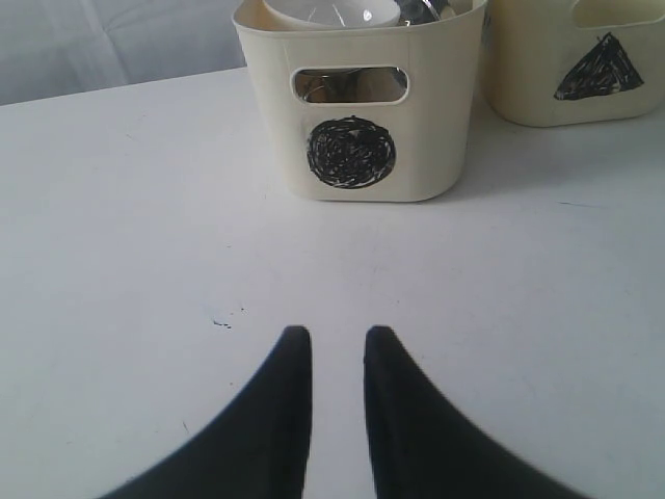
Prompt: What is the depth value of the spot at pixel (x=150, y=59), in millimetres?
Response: Around 730mm.

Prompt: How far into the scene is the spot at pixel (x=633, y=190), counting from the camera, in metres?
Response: Estimated at 0.405m.

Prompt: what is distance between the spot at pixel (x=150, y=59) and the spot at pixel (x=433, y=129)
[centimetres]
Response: They're about 51.6cm apart.

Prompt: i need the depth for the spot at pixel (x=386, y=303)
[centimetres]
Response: Approximately 33.7cm.

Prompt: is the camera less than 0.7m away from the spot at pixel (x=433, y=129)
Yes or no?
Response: yes

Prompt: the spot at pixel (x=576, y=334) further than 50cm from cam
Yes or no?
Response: no

